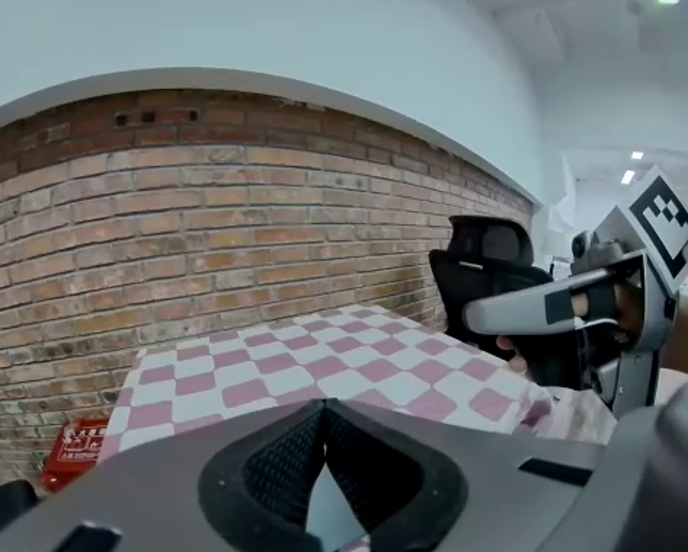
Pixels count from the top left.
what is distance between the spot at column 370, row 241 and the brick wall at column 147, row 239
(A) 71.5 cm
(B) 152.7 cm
(A) 71.5 cm
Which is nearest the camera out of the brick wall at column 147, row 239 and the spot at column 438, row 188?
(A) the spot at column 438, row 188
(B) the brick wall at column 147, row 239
(B) the brick wall at column 147, row 239
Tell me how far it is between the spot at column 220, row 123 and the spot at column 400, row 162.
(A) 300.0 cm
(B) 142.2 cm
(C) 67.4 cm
(C) 67.4 cm
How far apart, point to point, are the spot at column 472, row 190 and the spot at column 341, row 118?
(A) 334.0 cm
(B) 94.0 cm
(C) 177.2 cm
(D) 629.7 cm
(B) 94.0 cm
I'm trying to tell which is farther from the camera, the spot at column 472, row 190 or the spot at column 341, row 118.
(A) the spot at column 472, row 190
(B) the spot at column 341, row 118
(A) the spot at column 472, row 190
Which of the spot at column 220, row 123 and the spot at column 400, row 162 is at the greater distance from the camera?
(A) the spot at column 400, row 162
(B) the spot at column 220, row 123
(A) the spot at column 400, row 162
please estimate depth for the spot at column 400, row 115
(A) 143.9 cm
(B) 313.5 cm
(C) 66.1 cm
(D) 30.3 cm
(C) 66.1 cm
